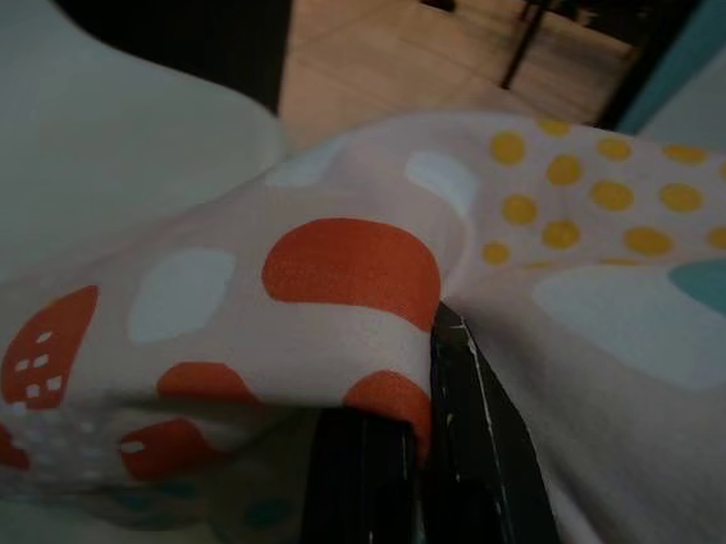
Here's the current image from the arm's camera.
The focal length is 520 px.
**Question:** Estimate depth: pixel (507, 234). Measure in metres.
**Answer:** 0.125 m

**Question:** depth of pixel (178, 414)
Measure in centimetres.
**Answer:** 8.8 cm

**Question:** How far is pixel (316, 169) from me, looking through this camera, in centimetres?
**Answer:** 11.3 cm

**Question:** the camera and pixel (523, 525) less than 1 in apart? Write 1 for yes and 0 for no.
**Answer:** 0

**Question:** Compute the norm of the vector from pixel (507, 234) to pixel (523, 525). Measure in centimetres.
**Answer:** 7.5 cm

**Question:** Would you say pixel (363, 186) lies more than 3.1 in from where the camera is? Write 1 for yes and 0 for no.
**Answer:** 1

